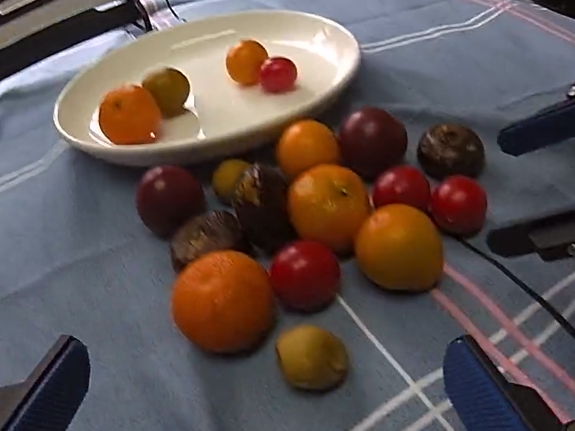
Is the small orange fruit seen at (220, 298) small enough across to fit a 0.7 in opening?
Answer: Nope.
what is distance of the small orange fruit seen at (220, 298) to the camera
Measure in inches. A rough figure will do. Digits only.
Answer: 7
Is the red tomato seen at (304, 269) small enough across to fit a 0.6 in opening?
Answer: Nope.
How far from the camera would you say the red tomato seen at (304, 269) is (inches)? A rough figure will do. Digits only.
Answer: 7
